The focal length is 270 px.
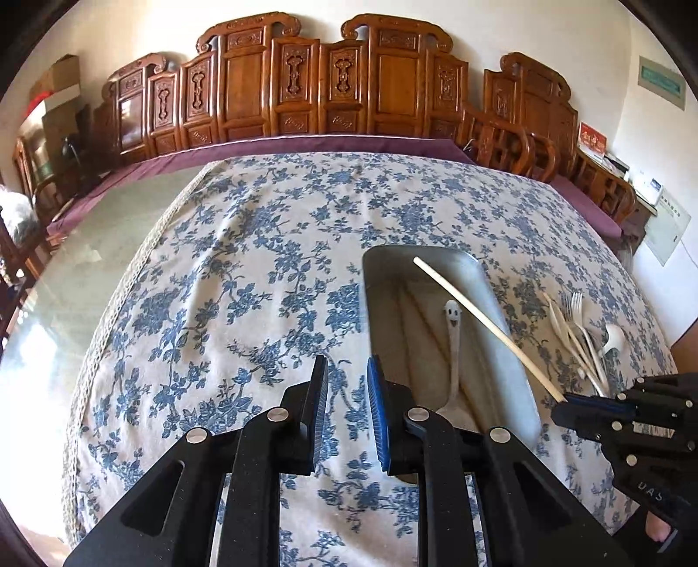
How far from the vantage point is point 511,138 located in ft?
2.347

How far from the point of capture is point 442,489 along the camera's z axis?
4.9cm

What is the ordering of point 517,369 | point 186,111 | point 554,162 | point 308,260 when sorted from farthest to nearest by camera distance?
point 186,111, point 554,162, point 308,260, point 517,369

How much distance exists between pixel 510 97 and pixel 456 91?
328 millimetres

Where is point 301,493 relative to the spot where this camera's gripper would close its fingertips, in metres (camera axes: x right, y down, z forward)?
(-0.035, 0.110, 0.026)

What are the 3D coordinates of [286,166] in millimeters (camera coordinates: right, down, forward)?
(-133, -278, 515)

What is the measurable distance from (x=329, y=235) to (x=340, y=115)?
100.8cm

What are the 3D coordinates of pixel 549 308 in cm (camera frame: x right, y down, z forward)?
(27.0, 1.5, 28.7)

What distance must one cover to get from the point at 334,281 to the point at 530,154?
0.800m

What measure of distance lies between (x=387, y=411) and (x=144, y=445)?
232mm

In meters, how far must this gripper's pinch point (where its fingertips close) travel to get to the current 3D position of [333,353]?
0.112

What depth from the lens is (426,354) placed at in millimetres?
243

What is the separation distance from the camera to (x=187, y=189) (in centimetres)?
45.1

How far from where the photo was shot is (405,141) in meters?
1.012

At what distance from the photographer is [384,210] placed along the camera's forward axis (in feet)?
1.327

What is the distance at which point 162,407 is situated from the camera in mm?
188

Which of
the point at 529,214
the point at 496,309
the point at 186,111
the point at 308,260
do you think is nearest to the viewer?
the point at 496,309

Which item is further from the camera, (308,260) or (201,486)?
(308,260)

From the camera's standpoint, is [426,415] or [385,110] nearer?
[426,415]

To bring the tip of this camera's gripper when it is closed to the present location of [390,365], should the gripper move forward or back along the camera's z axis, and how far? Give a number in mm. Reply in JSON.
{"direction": "forward", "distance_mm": 104}

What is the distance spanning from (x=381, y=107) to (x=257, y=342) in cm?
121.1

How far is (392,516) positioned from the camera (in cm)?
14.8

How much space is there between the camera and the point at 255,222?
1.229ft

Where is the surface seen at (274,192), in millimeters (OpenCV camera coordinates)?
(-131, -184, 435)

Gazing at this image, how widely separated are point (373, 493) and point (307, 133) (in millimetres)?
1304

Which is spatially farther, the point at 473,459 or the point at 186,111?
the point at 186,111

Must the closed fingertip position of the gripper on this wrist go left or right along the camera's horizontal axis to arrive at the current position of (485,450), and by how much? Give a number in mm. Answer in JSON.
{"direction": "right", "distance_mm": 41}
